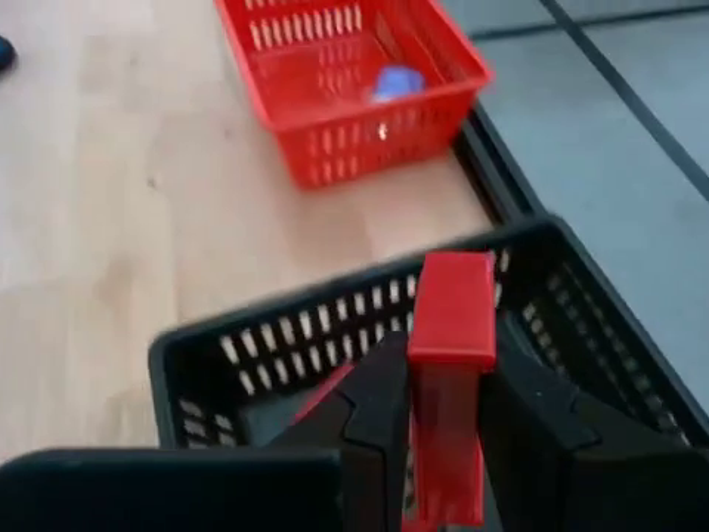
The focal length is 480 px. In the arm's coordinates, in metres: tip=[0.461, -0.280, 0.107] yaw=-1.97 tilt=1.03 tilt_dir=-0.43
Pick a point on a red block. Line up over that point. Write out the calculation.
Red block: pixel (452, 316)
Going straight down, the gripper lands at: (437, 351)
Error right in the image ≈ 0.000 m
Error up in the image ≈ -0.001 m
Image right, in the arm's axes = (cos(yaw), sin(yaw)) = (cos(-1.97), sin(-1.97)) = (-0.389, -0.921)
Image up, in the arm's axes = (-sin(yaw), cos(yaw)) = (0.921, -0.389)
Move = error right × image right + error up × image up = 0.000 × (-0.389, -0.921) + (-0.001) × (0.921, -0.389) = (-0.001, 0.000) m
New position = tip + move = (0.461, -0.280) + (-0.001, 0.000) = (0.460, -0.280) m
Distance to move = √((-0.001)² + 0.000²) = 0.001 m
Already lined up (within 0.02 m)? 0.001 < 0.02, so yes
